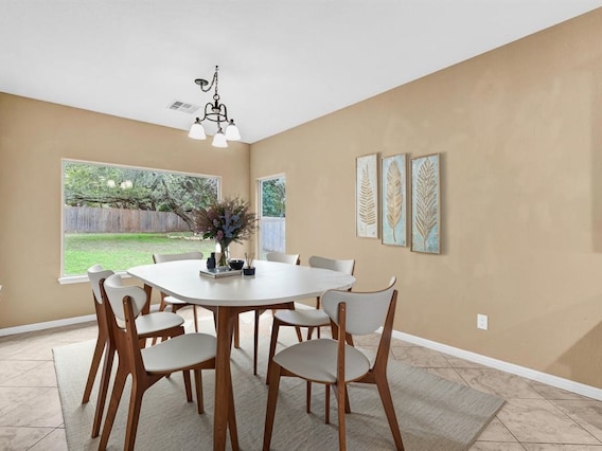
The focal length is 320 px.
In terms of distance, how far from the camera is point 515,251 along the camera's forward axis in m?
2.43

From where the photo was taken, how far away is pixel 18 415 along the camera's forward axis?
1.97m

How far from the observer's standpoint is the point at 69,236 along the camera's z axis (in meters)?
3.84

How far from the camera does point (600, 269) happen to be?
2063 mm

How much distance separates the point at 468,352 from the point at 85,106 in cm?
468

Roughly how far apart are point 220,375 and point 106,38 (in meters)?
2.52

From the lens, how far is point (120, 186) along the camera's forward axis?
4.23 meters

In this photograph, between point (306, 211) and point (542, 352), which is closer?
point (542, 352)

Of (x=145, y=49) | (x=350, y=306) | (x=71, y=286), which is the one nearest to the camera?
(x=350, y=306)

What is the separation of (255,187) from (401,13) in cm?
355

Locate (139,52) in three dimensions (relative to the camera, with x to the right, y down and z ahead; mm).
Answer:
(-1282, -1379, 2608)

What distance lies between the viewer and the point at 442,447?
1.64m

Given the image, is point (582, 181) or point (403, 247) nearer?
point (582, 181)

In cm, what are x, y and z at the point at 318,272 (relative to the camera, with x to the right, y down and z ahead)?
(12, 33, 223)

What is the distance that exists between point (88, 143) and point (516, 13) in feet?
14.2

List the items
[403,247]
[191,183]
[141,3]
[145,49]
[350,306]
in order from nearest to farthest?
[350,306]
[141,3]
[145,49]
[403,247]
[191,183]

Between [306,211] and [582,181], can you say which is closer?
[582,181]

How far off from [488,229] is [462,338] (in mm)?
958

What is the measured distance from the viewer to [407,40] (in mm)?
2425

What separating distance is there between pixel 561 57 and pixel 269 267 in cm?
256

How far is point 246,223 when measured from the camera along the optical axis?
7.40ft

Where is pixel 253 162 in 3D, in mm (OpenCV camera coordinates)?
(-759, -1024, 5278)

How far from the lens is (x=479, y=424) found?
1.82m
